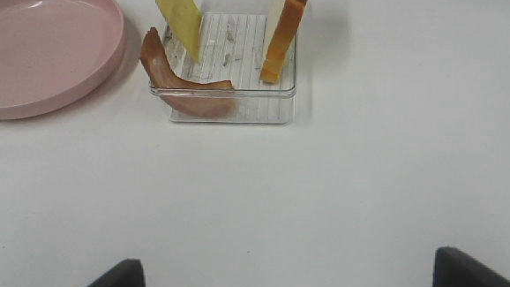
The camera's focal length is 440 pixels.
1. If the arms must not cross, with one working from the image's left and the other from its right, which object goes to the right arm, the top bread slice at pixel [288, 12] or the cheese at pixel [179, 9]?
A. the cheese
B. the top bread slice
B.
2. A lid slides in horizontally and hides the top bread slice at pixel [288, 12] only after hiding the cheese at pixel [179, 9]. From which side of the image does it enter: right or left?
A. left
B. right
A.
